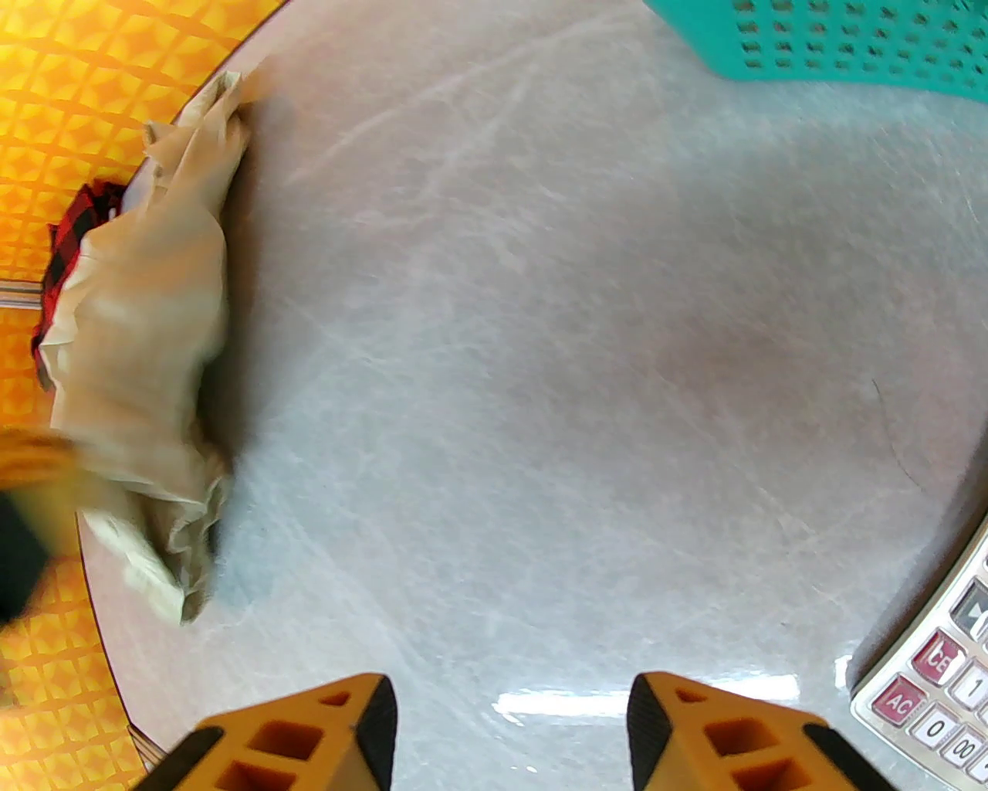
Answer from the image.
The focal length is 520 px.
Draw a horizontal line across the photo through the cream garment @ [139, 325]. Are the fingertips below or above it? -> below
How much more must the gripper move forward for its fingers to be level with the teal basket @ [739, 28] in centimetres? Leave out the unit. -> 8.2
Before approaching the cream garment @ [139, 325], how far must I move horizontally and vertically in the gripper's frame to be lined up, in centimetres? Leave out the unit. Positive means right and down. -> (-18.6, -2.8)
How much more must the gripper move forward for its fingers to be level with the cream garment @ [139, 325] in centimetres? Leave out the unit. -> 15.8
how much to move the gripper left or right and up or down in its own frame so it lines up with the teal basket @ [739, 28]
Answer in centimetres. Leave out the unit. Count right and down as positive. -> (6.8, -13.7)
